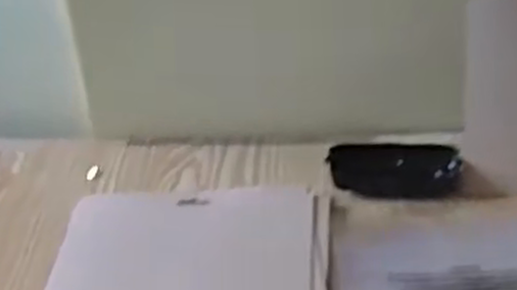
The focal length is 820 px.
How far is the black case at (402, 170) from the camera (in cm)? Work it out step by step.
Endpoints: (329, 170), (461, 170)
Physical span ≈ 11.2 cm
Apparent span = 461 − 329 = 132 px
Depth = focal length × physical span / apparent span = 820 × 11.2 / 132 = 69.6 cm
